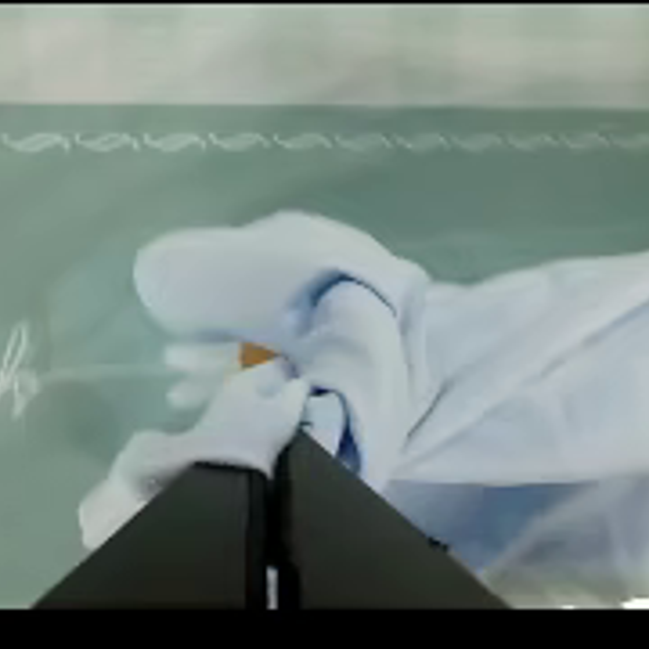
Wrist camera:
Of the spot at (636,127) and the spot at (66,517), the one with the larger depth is the spot at (636,127).
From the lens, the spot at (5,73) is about 42.4 centimeters away.
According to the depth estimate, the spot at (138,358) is 44.7 centimeters from the camera.
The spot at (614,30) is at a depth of 52.7 centimeters.
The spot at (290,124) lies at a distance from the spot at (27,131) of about 13.7 centimeters.
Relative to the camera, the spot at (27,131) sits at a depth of 42.7 centimeters.
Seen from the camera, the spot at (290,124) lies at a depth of 46.8 centimeters.
